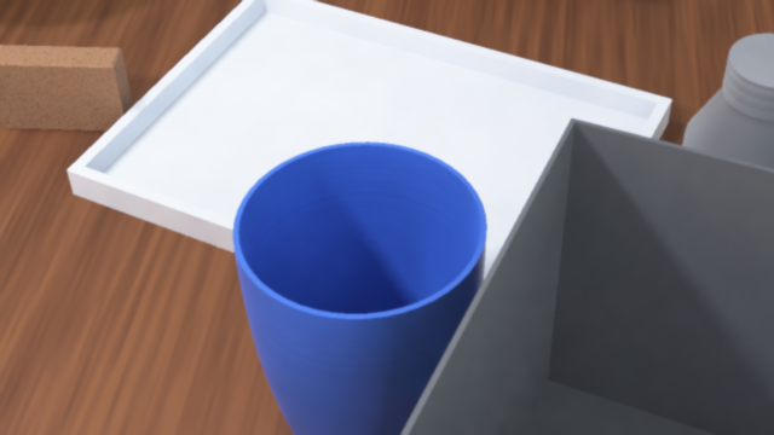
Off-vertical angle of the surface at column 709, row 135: 26°
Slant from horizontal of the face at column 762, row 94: 90°
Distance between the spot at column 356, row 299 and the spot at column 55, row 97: 187 mm
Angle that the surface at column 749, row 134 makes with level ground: 64°
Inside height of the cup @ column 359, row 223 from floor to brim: 90 mm
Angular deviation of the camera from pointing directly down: 46°
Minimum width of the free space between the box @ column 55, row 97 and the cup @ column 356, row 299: 156 mm
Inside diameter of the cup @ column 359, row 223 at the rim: 75 mm
